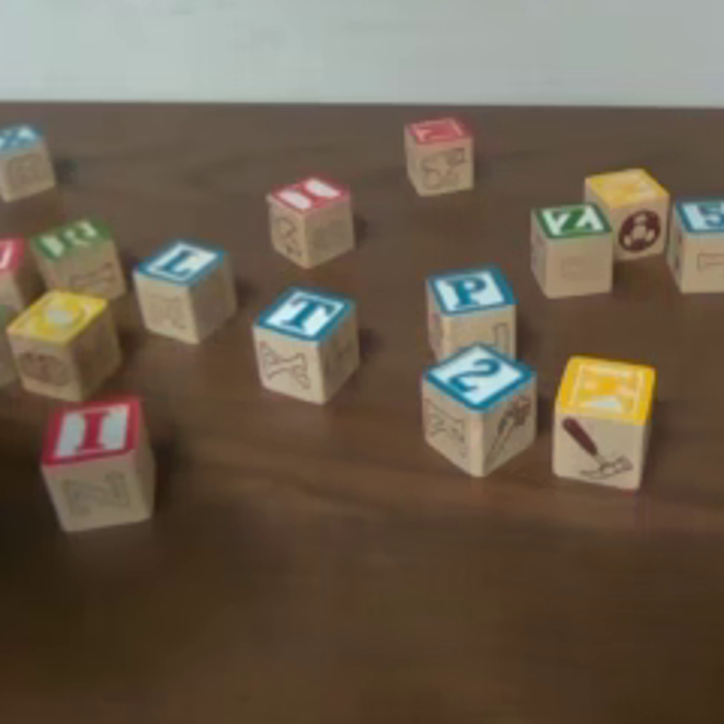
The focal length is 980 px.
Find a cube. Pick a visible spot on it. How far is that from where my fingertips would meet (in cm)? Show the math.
Where the fingertips would meet: pixel (404, 624), depth: about 9.5 cm
Cube: pixel (481, 387), depth: about 33.3 cm
Ahead = object depth - fingertip depth = 33.3 - 9.5 = 23.8 cm
Right of the fingertips: about 2.6 cm
Down from the fingertips: about 0.7 cm
Straight-line distance = sqrt(ahead^2 + right^2 + down^2) = sqrt(23.8^2 + 2.6^2 + 0.7^2) = 24.0 cm
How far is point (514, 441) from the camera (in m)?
0.344
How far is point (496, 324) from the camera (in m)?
0.375
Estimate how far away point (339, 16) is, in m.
0.612
